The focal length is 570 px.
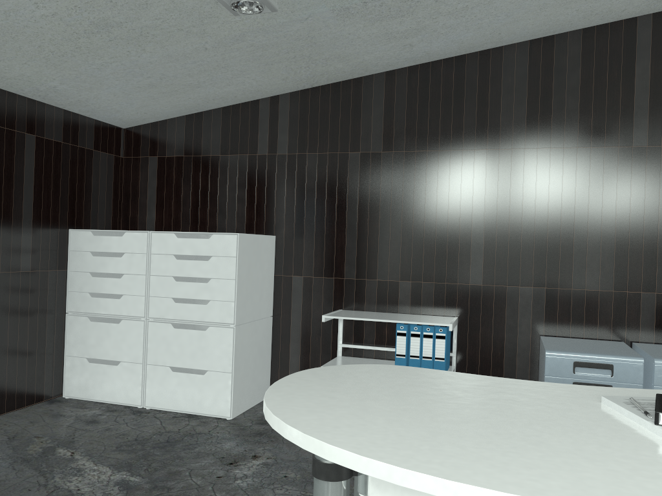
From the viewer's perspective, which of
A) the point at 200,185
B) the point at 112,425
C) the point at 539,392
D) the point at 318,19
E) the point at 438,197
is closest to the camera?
the point at 539,392

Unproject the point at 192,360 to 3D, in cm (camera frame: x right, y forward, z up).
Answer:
(-88, 366, -72)

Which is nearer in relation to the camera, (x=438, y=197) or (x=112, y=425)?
(x=112, y=425)

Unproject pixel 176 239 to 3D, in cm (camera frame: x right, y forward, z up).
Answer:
(-100, 369, 5)

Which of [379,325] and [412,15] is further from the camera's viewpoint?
[379,325]

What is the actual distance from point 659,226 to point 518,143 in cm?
96

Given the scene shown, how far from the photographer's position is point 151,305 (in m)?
3.74

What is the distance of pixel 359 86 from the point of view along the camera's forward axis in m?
3.98

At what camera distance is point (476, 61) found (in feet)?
12.3

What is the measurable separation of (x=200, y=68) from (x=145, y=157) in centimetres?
123

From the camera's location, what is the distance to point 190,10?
2.77m

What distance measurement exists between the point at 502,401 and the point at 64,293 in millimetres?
3448

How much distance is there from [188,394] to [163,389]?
181 mm

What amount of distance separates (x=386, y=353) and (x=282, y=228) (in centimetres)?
114

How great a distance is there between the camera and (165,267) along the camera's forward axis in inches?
146

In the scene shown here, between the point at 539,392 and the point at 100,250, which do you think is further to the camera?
the point at 100,250

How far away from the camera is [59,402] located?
387 cm

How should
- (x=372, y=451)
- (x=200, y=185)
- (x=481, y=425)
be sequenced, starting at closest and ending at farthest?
(x=372, y=451), (x=481, y=425), (x=200, y=185)

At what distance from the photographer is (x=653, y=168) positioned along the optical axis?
3.41m

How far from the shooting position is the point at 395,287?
386 centimetres

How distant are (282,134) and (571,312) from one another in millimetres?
2281

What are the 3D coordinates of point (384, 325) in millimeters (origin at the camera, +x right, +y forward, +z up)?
(366, 3889, -524)

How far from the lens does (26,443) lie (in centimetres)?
308
